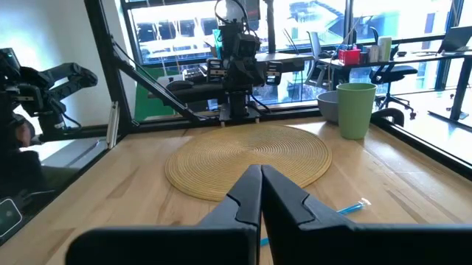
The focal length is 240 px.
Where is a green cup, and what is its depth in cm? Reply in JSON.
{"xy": [356, 93], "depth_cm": 52.1}
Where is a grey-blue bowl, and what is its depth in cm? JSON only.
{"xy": [327, 98], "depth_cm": 70.5}
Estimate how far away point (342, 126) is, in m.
0.576
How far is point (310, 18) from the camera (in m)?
3.359
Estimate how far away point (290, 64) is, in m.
1.115
